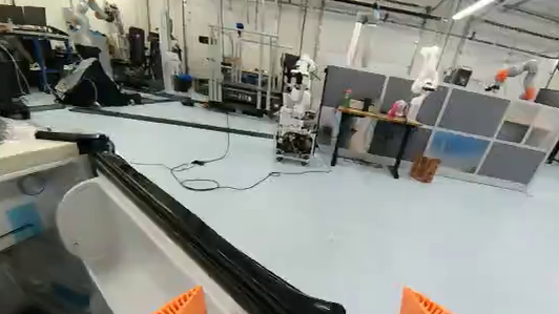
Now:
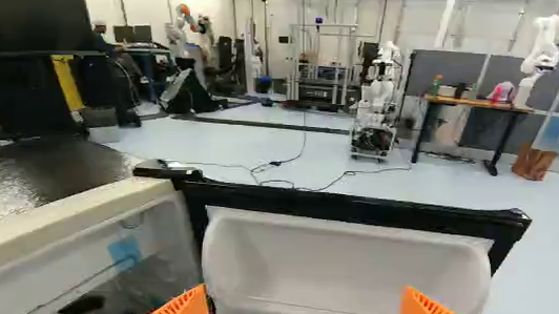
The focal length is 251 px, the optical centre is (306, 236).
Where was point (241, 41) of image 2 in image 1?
[155, 35]
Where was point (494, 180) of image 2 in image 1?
[396, 182]
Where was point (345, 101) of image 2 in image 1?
[269, 107]
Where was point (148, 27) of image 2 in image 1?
[42, 9]
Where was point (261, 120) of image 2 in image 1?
[181, 119]
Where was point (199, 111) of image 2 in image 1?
[105, 105]
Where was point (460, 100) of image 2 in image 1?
[367, 113]
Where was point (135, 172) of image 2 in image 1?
[38, 136]
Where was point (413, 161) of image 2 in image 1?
[332, 164]
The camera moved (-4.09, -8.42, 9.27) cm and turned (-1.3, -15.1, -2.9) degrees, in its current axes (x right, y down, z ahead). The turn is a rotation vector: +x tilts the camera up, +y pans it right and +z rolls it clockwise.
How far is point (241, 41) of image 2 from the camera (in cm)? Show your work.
Match in image 1: (155, 35)
Lens distortion: small
With the camera's turn undone = (155, 35) rotated by (1.3, 15.1, 2.9) degrees = (242, 42)
Disparity in x = 242 - 241 = 1 px, too small to triangulate
Depth by eye ≈ 721.8 cm
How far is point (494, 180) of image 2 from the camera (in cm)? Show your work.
Match in image 1: (396, 182)
Lens distortion: small
With the camera's turn undone = (396, 182) rotated by (1.3, 15.1, 2.9) degrees = (485, 175)
Disparity in x = 485 - 494 = -9 px, too small to triangulate
Depth by eye ≈ 287.6 cm
